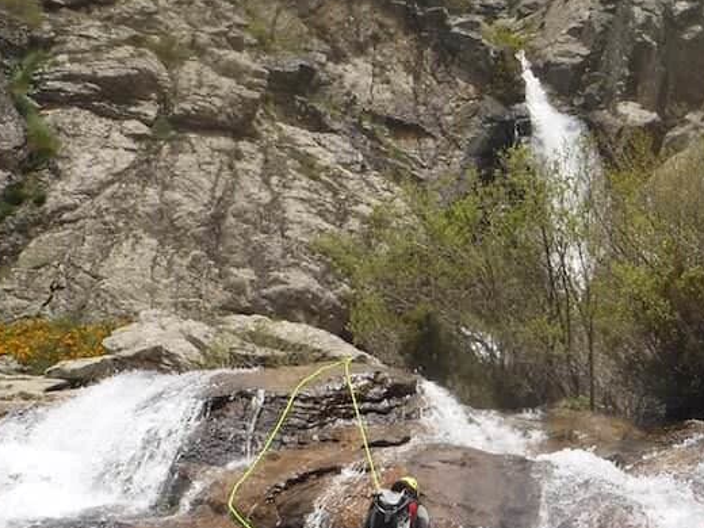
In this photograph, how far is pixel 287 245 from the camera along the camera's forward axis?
27183 mm

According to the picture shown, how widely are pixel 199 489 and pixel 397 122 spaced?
22.6 metres

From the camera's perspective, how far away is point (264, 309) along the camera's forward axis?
25.8 meters

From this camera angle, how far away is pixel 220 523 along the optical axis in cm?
1262

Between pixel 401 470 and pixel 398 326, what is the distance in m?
9.69

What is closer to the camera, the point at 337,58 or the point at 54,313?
the point at 54,313

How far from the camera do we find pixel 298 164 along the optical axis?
30.0m

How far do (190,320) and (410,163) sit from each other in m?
12.7

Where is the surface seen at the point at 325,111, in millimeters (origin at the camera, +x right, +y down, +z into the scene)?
(-855, -5079, 32803)

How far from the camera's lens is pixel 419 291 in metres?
22.7

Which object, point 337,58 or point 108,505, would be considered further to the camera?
point 337,58

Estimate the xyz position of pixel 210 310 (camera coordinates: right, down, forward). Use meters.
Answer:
(-3.55, 1.16, 25.47)

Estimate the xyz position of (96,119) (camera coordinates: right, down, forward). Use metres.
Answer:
(-7.23, -4.13, 28.68)

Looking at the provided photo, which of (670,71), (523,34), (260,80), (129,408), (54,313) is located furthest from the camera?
(523,34)

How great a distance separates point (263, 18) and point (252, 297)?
1305cm

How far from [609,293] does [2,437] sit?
11.7 m

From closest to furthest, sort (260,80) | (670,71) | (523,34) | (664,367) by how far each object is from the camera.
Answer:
(664,367) → (260,80) → (670,71) → (523,34)

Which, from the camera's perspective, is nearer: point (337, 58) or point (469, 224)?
point (469, 224)

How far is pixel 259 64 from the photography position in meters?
32.2

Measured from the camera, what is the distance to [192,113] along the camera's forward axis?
2960 cm

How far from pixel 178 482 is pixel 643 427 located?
9.64m

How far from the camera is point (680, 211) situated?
66.4 ft

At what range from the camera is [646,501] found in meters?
12.5
